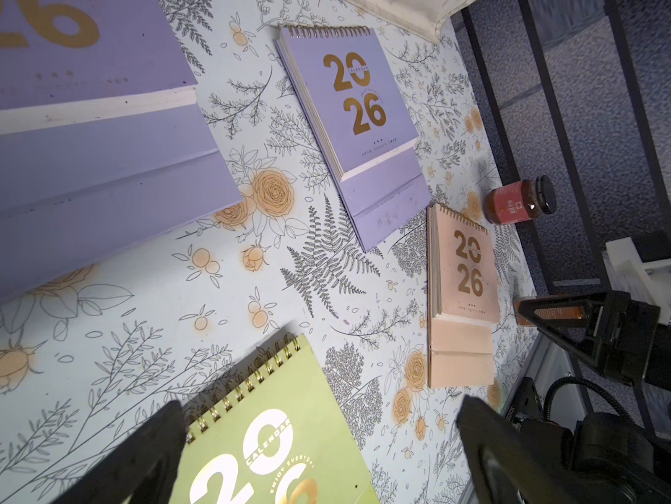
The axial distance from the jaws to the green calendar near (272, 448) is 0.055 m.
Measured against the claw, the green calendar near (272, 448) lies left.
